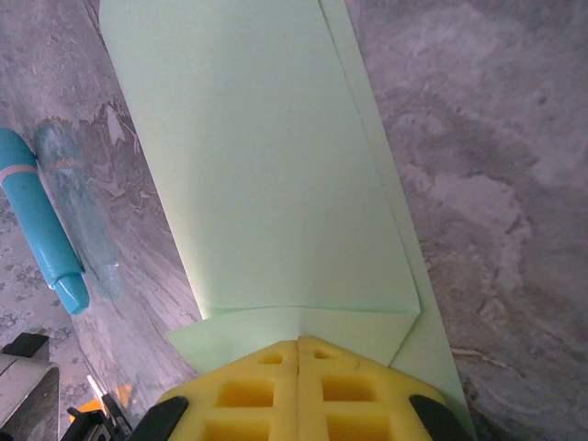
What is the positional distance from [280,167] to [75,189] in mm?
260

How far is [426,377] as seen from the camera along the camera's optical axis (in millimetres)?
67

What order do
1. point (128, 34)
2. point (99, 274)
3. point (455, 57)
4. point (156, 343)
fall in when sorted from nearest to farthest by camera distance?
point (455, 57)
point (128, 34)
point (156, 343)
point (99, 274)

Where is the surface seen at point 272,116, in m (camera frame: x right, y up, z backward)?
(-0.005, 0.023, -0.079)

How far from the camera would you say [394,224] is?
0.207 ft

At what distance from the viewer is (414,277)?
0.06 meters

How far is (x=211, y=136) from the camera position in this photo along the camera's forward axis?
0.10 meters

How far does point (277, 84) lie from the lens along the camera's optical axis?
0.248ft

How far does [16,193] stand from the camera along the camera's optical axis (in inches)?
14.48

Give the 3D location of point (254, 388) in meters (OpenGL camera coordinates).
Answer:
(-0.008, -0.034, -0.072)

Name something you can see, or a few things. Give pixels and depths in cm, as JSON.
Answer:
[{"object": "paper", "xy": [266, 156], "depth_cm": 8.4}, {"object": "stick", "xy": [41, 216], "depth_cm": 36.3}]

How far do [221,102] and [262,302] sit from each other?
2.20 inches

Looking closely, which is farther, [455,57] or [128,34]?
[128,34]

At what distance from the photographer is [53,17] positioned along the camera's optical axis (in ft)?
0.65

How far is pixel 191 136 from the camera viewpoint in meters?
0.11

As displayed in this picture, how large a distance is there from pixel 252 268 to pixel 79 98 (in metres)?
0.17

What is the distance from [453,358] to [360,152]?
0.04 meters

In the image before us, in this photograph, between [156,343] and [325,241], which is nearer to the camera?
[325,241]
